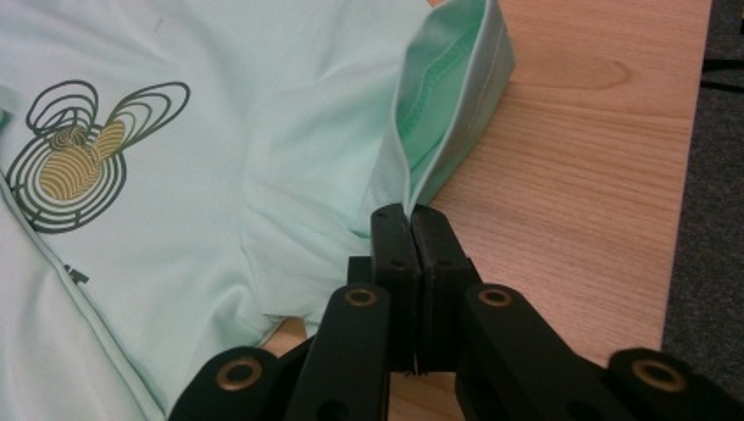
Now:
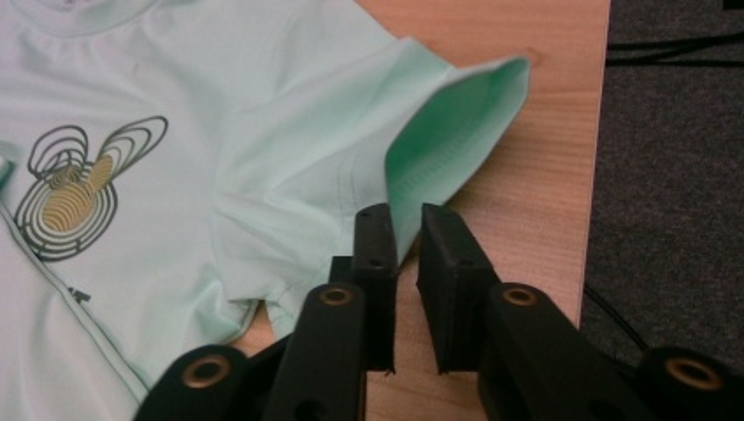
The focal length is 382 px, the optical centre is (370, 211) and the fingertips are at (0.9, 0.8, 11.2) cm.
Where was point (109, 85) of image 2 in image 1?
[126, 39]
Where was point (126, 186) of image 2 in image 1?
[137, 158]
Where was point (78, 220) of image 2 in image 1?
[79, 189]
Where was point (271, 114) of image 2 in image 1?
[314, 101]
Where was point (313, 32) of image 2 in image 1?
[363, 14]
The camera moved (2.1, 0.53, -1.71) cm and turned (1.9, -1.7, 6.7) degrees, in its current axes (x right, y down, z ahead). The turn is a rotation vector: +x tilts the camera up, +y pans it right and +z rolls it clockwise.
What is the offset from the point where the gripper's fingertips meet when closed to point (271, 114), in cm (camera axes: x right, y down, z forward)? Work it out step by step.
Same point in image 1: (314, 101)
Lens distortion: small
With the camera's turn undone = (314, 101) rotated by (-1.9, 1.7, -6.7) degrees = (314, 122)
Shift in x = 314 - 271 = 43 px
Pixels from centre = 314 - 370 = -56 px
Depth = (focal length * move right - pixels from centre * move ahead) / shift = (382 * 2.1 - (-56) * (-1.71)) / 43 = (802.2 - 95.76) / 43 = 706.44 / 43 = 16.4 cm
Right of the camera = (x - centre x) * depth / focal length = (271 - 370) * 16.4 / 382 = -4.3 cm
Down from the camera = (y - centre y) * depth / focal length = (114 - 211) * 16.4 / 382 = -4.2 cm
Offset = (right, down, depth) - fingertips = (-4.3, -4.2, 16.4) - (0.9, 0.8, 11.2) = (-5.2, -5.0, 5.2) cm
Between the fingers? no
